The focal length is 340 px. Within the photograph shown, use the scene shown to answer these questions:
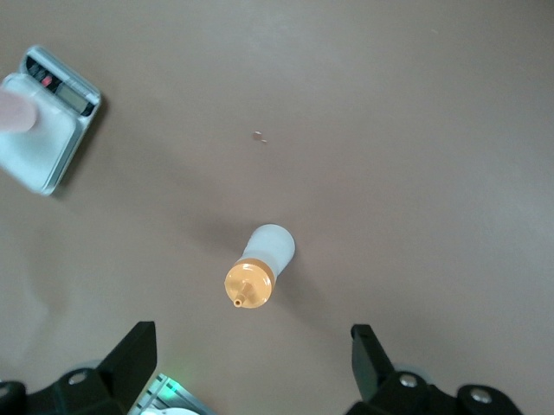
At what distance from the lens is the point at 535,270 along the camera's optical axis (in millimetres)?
459

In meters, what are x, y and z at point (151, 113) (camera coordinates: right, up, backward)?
(-0.203, 0.151, -0.527)

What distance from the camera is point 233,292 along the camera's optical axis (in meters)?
0.369

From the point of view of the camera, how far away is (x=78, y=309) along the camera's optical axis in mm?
614

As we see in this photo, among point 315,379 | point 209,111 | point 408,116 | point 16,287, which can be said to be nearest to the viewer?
point 408,116

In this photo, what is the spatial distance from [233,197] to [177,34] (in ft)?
0.850

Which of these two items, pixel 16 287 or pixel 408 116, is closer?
pixel 408 116

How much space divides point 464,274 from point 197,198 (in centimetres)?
41.5

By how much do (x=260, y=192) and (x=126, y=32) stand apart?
323mm

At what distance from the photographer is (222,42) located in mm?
489

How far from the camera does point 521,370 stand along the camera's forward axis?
484 millimetres

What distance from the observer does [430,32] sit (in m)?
0.437

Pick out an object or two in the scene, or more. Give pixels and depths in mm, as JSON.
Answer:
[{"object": "bottle", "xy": [258, 267], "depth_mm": 368}]

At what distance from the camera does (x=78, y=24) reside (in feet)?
1.724

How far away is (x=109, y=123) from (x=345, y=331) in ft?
1.662

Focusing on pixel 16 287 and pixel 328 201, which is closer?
pixel 328 201

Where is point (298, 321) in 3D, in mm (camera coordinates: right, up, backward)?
(30, -180, -537)

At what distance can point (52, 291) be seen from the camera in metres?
0.618
